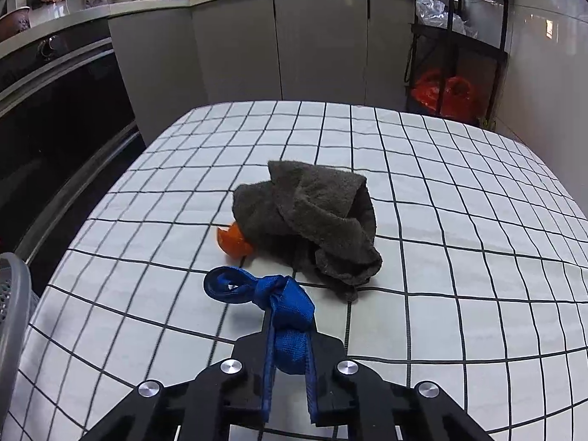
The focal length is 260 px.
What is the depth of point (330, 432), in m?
0.11
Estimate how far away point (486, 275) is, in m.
0.16
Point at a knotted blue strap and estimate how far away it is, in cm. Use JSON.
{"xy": [282, 294], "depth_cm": 11.1}
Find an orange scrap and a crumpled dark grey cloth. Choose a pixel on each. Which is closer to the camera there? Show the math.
Orange scrap: at (233, 240), depth ~ 17.5 cm
Crumpled dark grey cloth: at (316, 221), depth ~ 13.6 cm
Compare the depths: 13.6 < 17.5
Closer: crumpled dark grey cloth
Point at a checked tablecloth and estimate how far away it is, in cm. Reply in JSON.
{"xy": [457, 264], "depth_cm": 17.1}
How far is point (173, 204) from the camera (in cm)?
24.0
